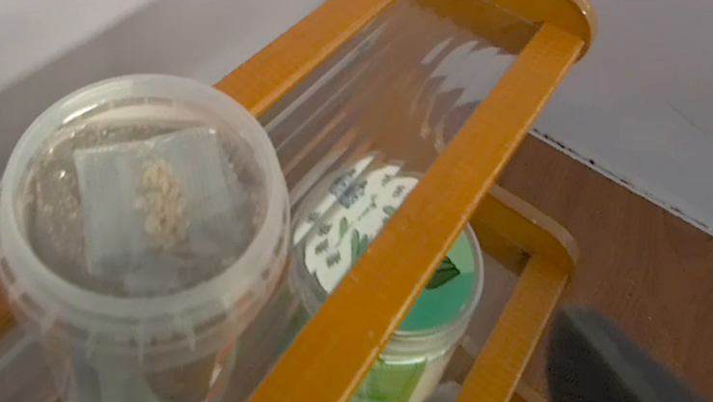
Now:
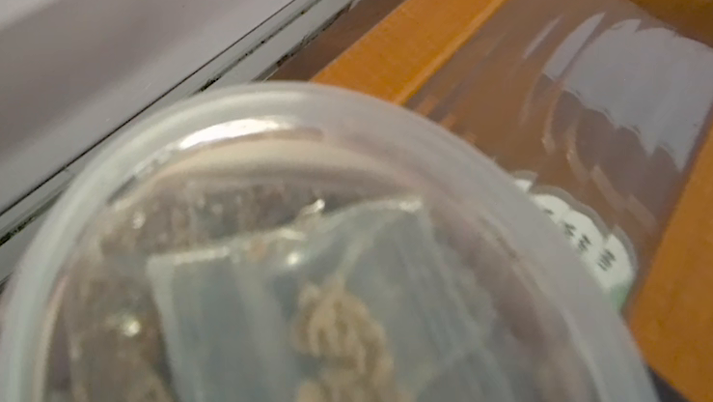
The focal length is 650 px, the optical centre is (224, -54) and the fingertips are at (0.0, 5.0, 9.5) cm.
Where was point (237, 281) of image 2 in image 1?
[115, 160]
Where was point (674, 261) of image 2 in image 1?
[429, 186]
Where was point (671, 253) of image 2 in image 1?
[428, 182]
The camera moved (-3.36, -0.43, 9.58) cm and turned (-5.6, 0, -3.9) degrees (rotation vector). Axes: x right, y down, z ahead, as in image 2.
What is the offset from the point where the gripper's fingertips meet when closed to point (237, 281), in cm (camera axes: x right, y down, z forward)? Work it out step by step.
In image 1: (115, 160)
Lens distortion: small
Corrected for the turn = (115, 160) rotated by (5.6, 0, 3.9) degrees = (106, 84)
Disparity in y = 84 - 281 = -197 px
Pixels from centre = 84 - (-54) = 138 px
Depth = (focal length * move down - pixels from centre * move ahead) / disparity = (650 * (-0.43) - 138 * 9.58) / (-197) = (-279.5 - 1322.04) / (-197) = -1601.54 / (-197) = 8.1 cm
Right of the camera: about 0.2 cm
Down from the camera: about 3.9 cm
From the fingertips = (right, down, depth) - fingertips = (0.2, 3.9, 8.1) - (0.0, 5.0, 9.5) = (0.2, -1.1, -1.4) cm
Between the fingers? maybe
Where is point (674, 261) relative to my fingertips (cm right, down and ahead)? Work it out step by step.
In image 1: (429, 186)
Lens distortion: small
Corrected for the turn = (429, 186) rotated by (5.6, 0, 3.9) degrees = (408, 129)
Disparity in x = 408 - 674 = -266 px
Pixels from centre = 408 - 224 = 184 px
Depth = (focal length * move right - pixels from centre * move ahead) / disparity = (650 * (-3.36) - 184 * 9.58) / (-266) = (-2184 - 1762.72) / (-266) = -3946.72 / (-266) = 14.8 cm
Right of the camera: about 10.3 cm
Down from the camera: about 6.7 cm
From the fingertips = (right, down, depth) - fingertips = (10.3, 6.7, 14.8) - (0.0, 5.0, 9.5) = (10.3, 1.7, 5.3) cm
Between the fingers? no
